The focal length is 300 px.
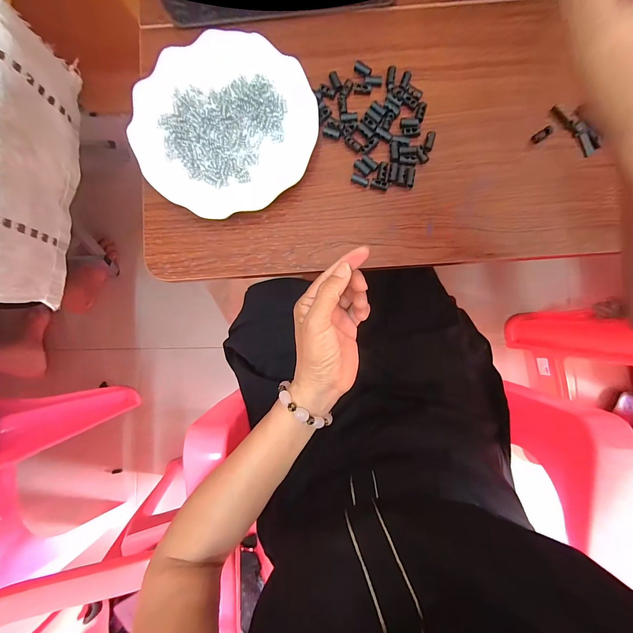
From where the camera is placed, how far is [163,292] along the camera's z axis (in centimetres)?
78.9

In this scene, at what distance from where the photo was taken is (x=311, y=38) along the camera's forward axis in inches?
13.34

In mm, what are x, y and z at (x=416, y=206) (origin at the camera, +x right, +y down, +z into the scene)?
(107, -118, 324)

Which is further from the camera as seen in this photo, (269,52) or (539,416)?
(539,416)

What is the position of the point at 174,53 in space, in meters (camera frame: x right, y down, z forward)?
(-0.145, -0.270, 0.309)

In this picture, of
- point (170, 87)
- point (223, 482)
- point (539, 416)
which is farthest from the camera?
point (539, 416)

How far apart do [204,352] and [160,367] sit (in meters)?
0.114

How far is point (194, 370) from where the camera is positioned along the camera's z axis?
840mm

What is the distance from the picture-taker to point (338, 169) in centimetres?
32.3

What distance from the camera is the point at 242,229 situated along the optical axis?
32.2 cm

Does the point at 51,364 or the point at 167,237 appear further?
the point at 51,364

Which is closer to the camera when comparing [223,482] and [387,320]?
[223,482]

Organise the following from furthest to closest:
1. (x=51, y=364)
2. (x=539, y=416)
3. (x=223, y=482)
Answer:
(x=51, y=364), (x=539, y=416), (x=223, y=482)

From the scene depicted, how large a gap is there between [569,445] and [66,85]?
86.1 cm

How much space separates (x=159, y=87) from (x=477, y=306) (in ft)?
2.641

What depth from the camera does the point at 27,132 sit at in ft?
1.318

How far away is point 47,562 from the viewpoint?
0.583m

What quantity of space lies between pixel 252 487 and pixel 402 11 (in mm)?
523

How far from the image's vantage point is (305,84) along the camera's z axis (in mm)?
307

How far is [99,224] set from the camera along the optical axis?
803 millimetres

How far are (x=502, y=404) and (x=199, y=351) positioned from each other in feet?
2.343

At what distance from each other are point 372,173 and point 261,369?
0.279 m

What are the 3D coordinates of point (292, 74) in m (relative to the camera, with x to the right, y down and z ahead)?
(-0.024, -0.247, 0.308)
